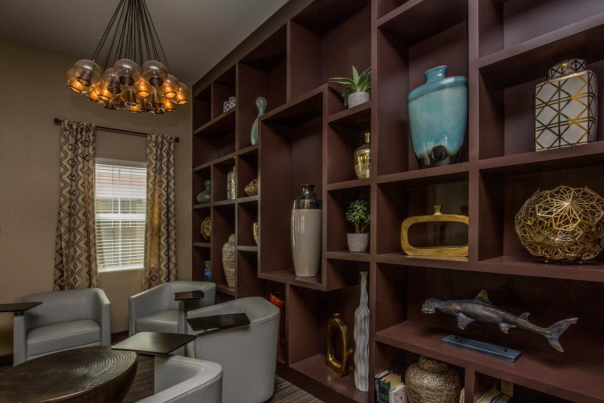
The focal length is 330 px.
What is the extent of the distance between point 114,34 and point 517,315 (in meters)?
3.82

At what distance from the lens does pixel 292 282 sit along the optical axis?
2400 mm

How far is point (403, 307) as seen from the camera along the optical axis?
2.07 meters

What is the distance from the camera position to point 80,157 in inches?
134

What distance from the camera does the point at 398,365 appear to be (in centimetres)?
202

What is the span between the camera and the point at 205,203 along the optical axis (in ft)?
12.3

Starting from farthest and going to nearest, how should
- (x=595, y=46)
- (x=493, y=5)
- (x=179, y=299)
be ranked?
(x=179, y=299), (x=493, y=5), (x=595, y=46)

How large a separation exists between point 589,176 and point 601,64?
1.63ft

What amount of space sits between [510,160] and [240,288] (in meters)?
2.47

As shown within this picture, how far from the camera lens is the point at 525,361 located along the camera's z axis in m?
1.48

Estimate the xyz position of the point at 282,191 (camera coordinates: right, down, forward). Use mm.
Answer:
(-169, -92, 2897)

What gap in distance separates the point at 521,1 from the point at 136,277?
4.13 meters

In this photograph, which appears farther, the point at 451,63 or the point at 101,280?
the point at 101,280

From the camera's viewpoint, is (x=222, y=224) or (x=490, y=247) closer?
(x=490, y=247)

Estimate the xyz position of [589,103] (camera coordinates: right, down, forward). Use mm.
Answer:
(1129, -384, 1281)

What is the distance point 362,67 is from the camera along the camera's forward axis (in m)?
2.41

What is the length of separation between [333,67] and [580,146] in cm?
184

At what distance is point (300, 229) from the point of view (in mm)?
2333

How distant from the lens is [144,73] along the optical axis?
2093 mm

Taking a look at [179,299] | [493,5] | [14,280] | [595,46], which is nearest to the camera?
[595,46]

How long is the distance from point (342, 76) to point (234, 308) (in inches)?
76.9

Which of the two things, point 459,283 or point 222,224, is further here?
point 222,224

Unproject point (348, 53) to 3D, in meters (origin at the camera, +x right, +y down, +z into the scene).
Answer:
(0.36, -1.14, 2.53)
